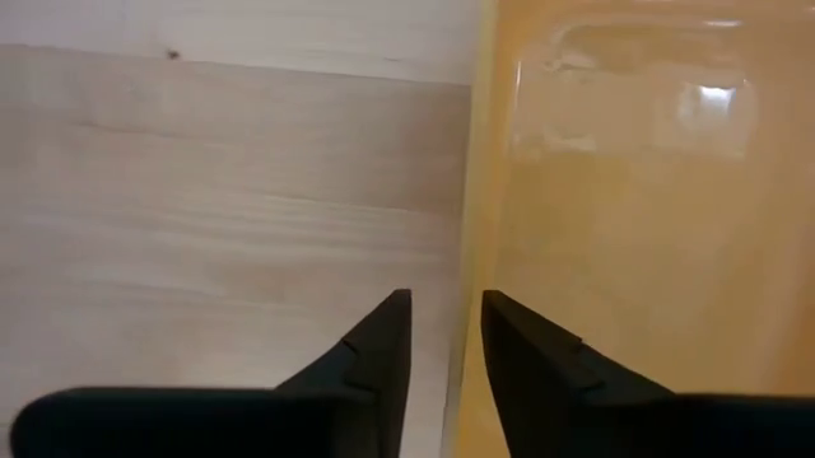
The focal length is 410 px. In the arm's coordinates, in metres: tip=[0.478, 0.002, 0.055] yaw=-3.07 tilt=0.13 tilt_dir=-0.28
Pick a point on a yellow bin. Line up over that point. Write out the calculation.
Yellow bin: at (641, 214)
Going straight down, the gripper lands at: (453, 241)
Error right in the image ≈ 0.067 m
Error up in the image ≈ 0.012 m
Image right, in the arm's axes = (cos(yaw), sin(yaw)) = (cos(-3.07), sin(-3.07)) = (-0.997, -0.072)
Image up, in the arm's axes = (-sin(yaw), cos(yaw)) = (0.072, -0.997)
Move = error right · image right + error up · image up = 0.067 · (-0.997, -0.072) + 0.012 · (0.072, -0.997) = (-0.066, -0.017) m
Target = tip + move = (0.478, 0.002) + (-0.066, -0.017) = (0.412, -0.015) m
Distance to move = √((-0.066)² + (-0.017)²) = 0.068 m
Lined up before moving (within 0.02 m)? 0.068 ≥ 0.02, so no
